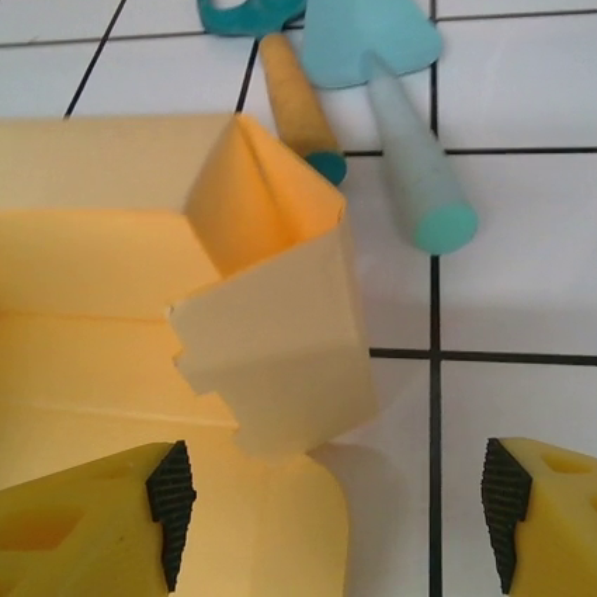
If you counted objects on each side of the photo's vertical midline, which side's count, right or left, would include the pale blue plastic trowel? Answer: right
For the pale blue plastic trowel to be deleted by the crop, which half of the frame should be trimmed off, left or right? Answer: right
